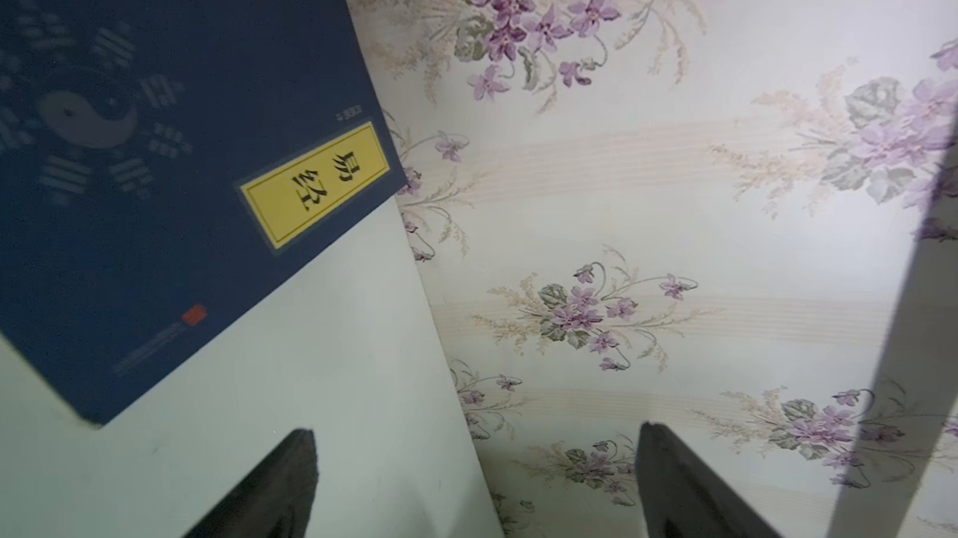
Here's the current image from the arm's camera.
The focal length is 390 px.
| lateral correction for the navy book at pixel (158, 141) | left |
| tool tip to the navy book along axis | 8.3 centimetres |
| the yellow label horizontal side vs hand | left |
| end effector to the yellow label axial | 13.6 centimetres |
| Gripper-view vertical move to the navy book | up |
